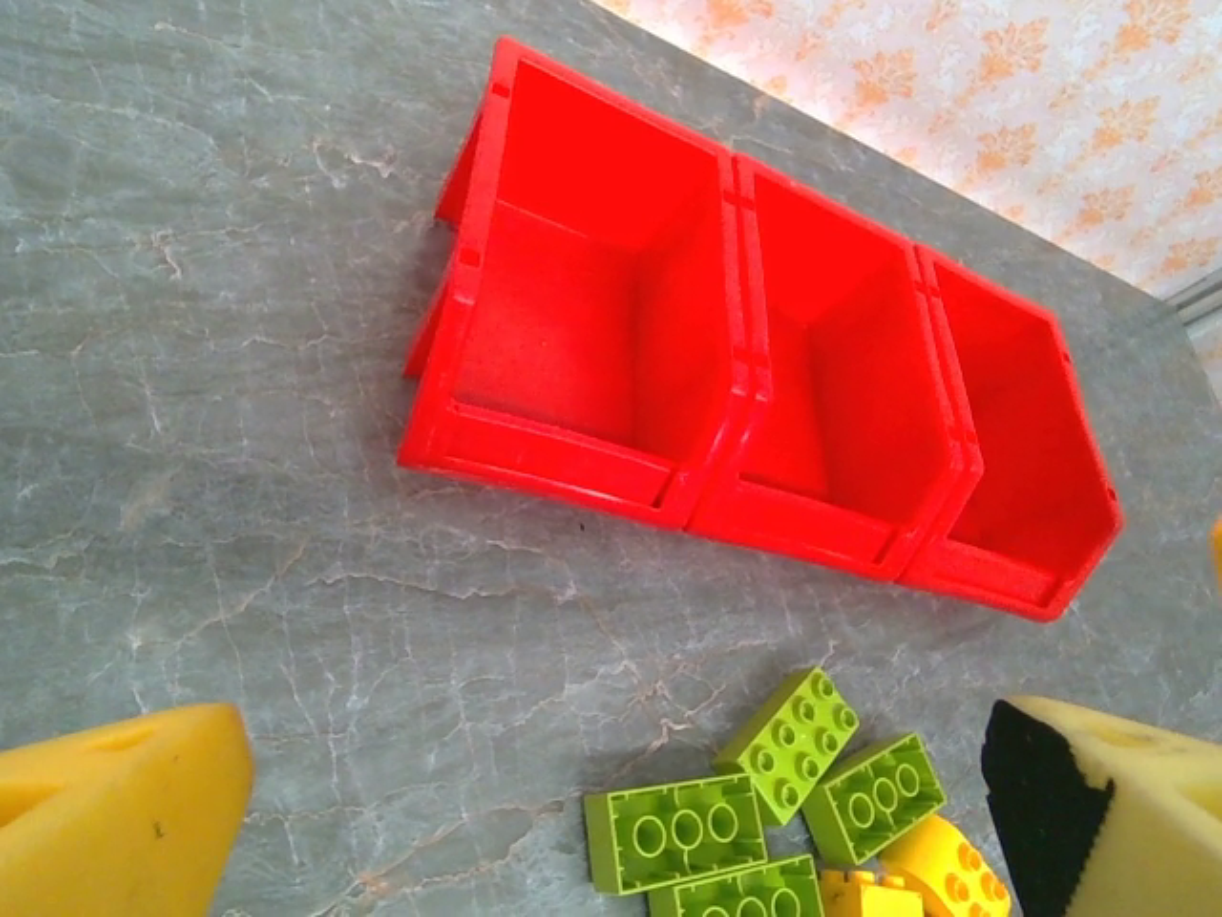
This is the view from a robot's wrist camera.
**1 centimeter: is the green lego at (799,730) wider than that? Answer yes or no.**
Yes

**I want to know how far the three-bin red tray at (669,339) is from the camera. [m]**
I'd estimate 0.347 meters.

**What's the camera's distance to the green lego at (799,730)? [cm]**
Close to 31.0 centimeters.

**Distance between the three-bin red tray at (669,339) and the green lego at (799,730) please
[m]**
About 0.179 meters.

